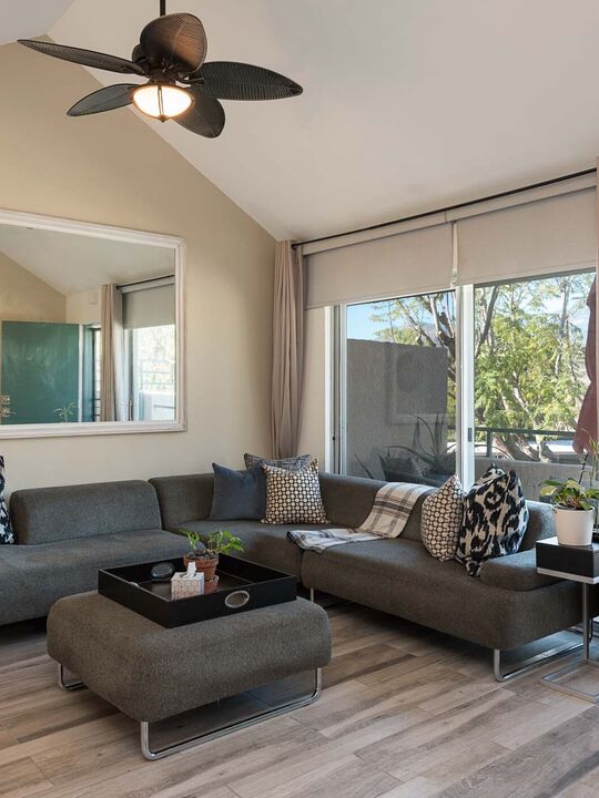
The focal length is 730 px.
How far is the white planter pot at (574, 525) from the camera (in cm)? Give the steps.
Opposite edges: (554, 527), (593, 527)
Real size ≈ 17.1 cm
Size in the image = 593 - 554 = 39 px
Depth = focal length × real size / size in the image = 730 × 17.1 / 39 = 320.1 cm
